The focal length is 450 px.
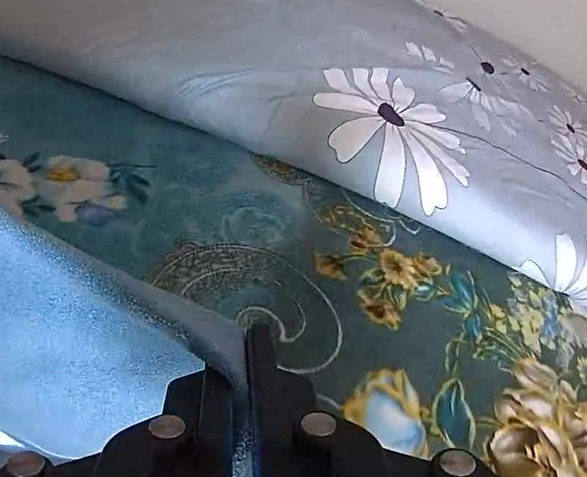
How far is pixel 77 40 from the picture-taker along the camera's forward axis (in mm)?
443

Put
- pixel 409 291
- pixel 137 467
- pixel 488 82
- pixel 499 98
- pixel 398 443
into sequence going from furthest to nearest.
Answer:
pixel 488 82
pixel 499 98
pixel 409 291
pixel 398 443
pixel 137 467

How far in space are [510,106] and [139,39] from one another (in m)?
0.573

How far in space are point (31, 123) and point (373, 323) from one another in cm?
38.7

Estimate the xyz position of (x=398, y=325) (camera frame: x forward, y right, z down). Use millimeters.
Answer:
(357, 87, 71)

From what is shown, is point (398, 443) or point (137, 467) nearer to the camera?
point (137, 467)

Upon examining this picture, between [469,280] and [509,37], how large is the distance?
1.382m

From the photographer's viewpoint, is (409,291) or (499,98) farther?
(499,98)

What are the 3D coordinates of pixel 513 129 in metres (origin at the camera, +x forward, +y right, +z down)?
(0.597, 0.330, -0.155)

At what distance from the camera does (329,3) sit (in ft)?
2.620

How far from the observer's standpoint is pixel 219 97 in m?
0.435

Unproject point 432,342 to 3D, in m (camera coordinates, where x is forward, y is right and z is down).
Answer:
(0.355, 0.117, 0.086)

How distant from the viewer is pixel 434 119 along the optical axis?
0.522 meters

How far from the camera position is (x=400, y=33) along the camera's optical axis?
31.53 inches

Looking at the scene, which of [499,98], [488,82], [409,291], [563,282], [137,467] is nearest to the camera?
[137,467]

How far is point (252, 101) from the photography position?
0.437 m

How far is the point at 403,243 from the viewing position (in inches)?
17.01

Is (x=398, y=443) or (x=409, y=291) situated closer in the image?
(x=398, y=443)

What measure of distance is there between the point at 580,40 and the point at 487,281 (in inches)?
56.69

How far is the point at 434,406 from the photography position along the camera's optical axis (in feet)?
1.026

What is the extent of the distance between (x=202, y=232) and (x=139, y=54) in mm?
232

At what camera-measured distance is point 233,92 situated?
1.435 ft

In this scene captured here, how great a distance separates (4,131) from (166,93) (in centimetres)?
17.7
